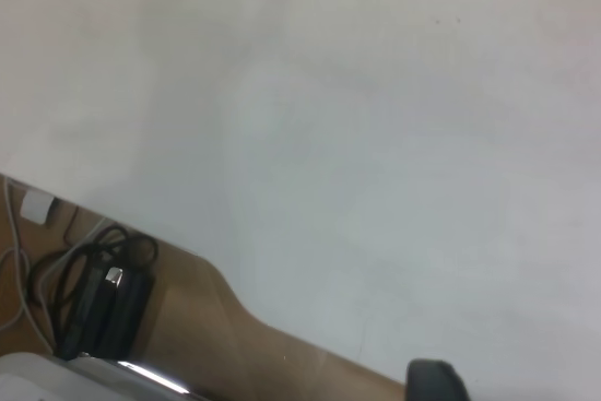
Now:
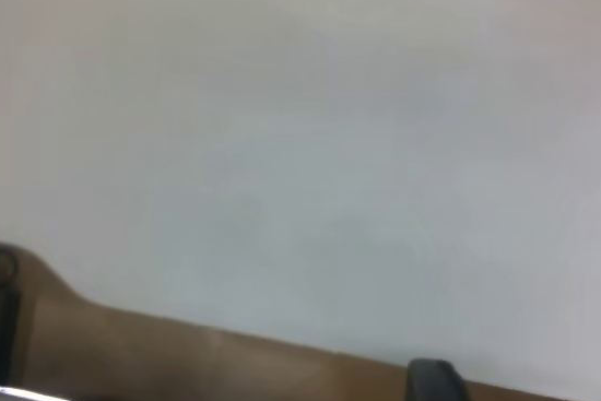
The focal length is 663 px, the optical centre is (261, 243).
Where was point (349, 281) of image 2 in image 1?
[495, 348]
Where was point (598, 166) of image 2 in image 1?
out of view
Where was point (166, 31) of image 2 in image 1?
[363, 88]
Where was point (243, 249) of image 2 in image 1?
[397, 298]
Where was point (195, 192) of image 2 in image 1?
[362, 238]
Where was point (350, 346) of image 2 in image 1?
out of view
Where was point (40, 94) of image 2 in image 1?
[242, 129]
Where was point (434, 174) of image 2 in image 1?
[599, 263]
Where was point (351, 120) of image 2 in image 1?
[524, 197]
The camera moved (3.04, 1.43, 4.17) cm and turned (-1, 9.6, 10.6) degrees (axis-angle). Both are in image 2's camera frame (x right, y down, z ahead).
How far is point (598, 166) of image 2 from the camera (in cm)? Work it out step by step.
Same point in image 1: out of view, so can't triangulate
Estimated depth ≈ 39.1 cm
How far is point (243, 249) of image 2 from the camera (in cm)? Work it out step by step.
Same point in image 1: (397, 298)
Lens distortion: small
Corrected for the turn = (397, 298) rotated by (1, -9.6, -10.6) degrees = (291, 270)
Parallax in x = 291 − 243 = 48 px
Pixels from centre = 291 − 261 = 30 px
Depth = (focal length × move right − pixels from centre × move ahead) / parallax = (663 × 3.04 − 30 × 4.17) / 48 = (2015.52 − 125.1) / 48 = 1890.42 / 48 = 39.4 cm
